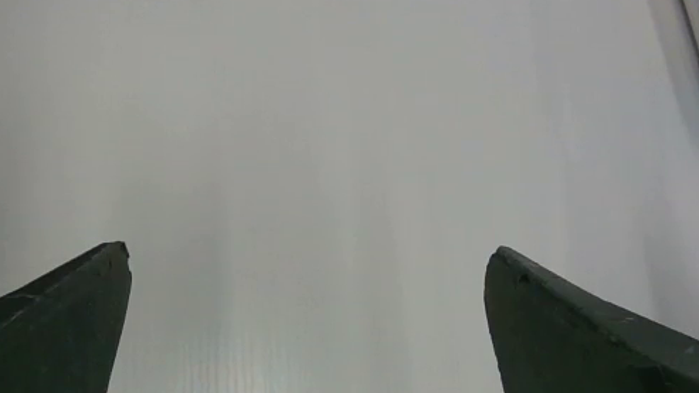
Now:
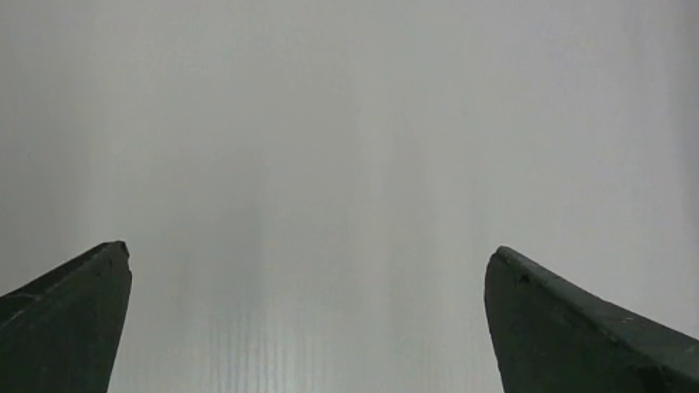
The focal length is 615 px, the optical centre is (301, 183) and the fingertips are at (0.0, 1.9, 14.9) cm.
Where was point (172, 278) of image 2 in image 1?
[149, 282]
